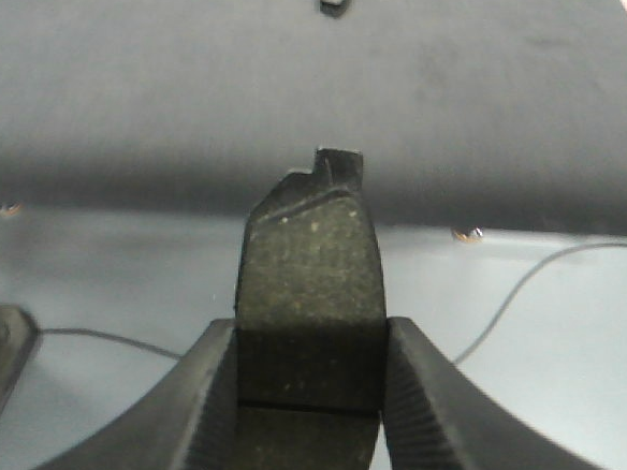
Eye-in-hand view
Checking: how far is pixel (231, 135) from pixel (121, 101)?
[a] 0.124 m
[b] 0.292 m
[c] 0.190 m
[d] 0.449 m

[a]

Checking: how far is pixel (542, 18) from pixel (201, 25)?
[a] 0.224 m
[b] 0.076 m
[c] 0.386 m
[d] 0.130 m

[c]

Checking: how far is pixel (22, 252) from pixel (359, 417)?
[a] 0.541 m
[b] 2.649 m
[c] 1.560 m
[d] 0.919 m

[c]

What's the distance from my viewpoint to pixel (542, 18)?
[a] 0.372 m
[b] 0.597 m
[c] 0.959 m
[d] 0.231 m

[b]

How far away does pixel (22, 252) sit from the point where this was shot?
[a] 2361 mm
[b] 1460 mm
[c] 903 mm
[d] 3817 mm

[b]

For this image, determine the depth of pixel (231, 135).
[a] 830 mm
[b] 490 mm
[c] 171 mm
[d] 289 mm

[b]

